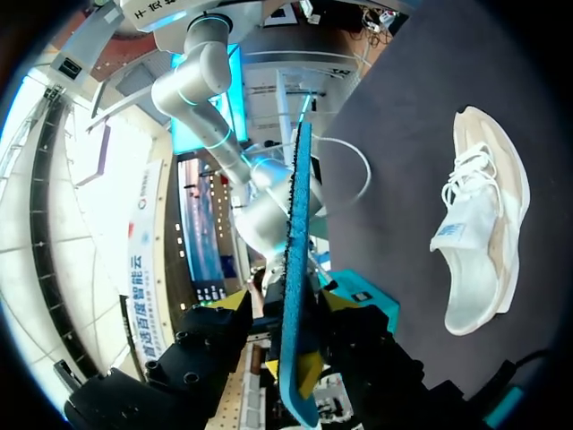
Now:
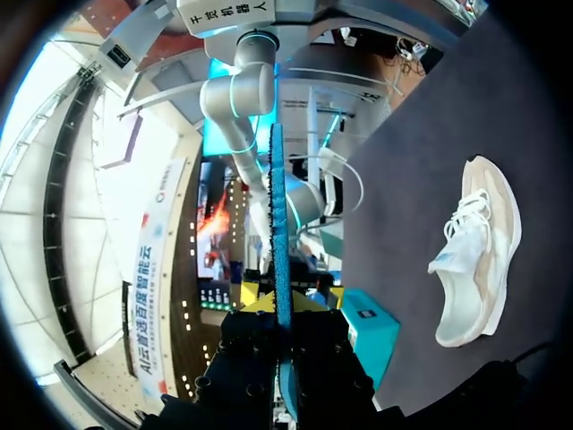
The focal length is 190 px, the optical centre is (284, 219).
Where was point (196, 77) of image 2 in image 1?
[157, 75]
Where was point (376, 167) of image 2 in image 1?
[352, 139]
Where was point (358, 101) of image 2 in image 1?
[328, 79]
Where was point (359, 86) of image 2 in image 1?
[327, 63]
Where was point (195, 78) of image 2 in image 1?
[157, 76]
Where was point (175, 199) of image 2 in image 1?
[156, 203]
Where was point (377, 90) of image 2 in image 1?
[346, 65]
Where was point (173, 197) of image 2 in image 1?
[154, 201]
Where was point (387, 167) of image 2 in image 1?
[363, 137]
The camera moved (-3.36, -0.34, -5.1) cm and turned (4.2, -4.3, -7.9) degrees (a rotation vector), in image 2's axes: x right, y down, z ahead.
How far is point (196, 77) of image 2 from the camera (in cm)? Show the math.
In image 1: (157, 75)
Lens distortion: too large to triangulate
Depth by eye ≈ 202.4 cm
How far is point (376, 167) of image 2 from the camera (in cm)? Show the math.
In image 1: (352, 139)
Lens distortion: too large to triangulate
Depth by eye ≈ 63.3 cm
